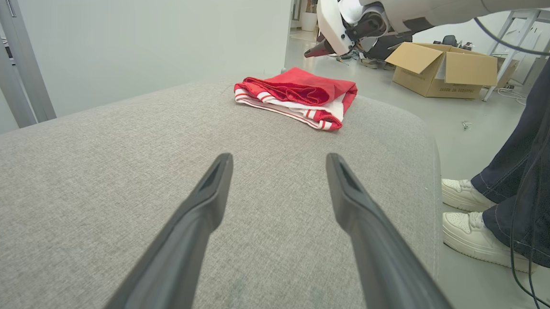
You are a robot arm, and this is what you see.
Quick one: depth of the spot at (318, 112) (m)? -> 0.338 m
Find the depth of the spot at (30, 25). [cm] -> 42.8 cm
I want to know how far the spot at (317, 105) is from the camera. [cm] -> 34.5 cm
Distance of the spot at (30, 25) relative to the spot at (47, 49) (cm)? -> 5.2 cm
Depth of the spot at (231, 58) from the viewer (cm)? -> 93.2 cm
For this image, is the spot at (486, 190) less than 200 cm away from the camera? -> yes
